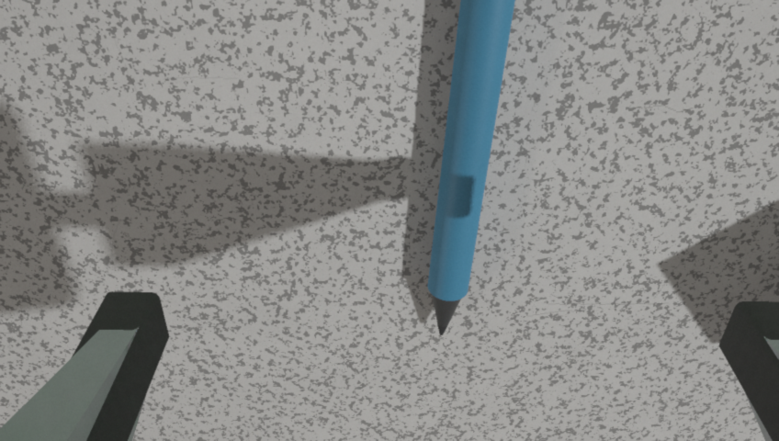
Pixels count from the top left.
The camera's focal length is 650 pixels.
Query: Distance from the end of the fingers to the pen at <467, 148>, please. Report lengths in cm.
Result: 4.9cm.
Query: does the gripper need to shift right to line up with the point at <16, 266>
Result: No.
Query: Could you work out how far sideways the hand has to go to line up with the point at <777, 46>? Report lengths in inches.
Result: 3.0in right.
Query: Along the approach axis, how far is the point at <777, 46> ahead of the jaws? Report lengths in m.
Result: 0.061m.
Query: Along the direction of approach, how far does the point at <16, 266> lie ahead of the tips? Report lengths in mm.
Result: 56mm.
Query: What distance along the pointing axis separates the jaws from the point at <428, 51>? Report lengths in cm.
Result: 5.9cm.
